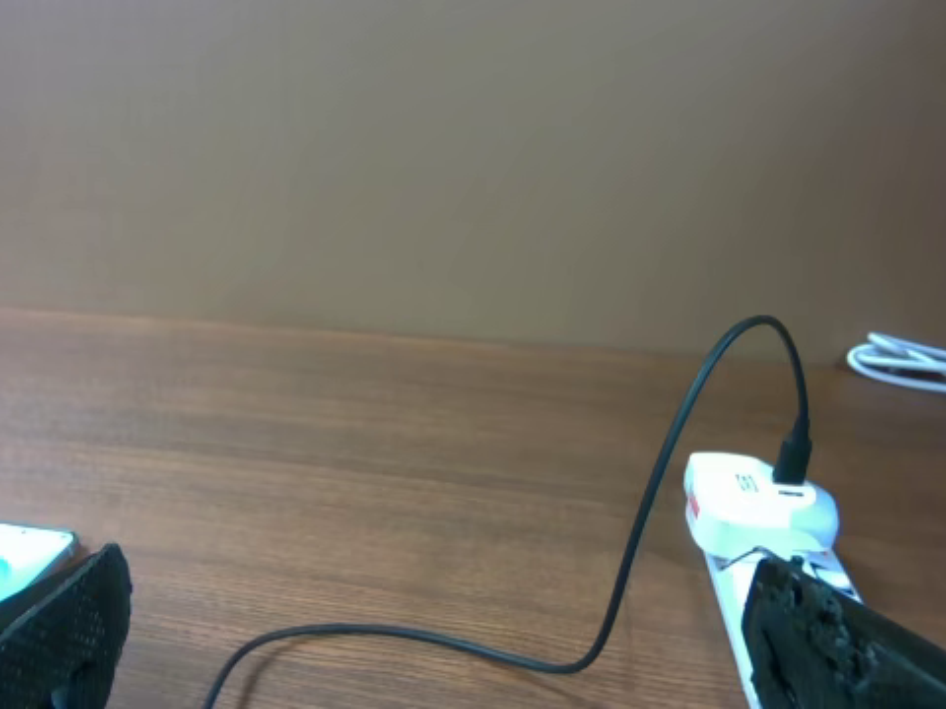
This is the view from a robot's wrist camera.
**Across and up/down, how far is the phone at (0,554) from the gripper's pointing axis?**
left: 9.5 in / down: 6.8 in

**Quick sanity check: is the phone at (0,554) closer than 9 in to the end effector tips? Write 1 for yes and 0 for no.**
0

